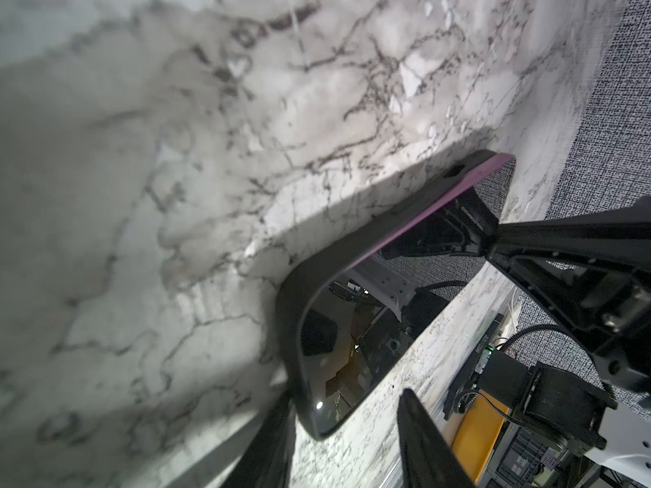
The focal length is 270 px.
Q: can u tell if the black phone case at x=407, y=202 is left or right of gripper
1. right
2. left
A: 1. right
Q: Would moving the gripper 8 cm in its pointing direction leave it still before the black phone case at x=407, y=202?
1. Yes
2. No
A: 2. No
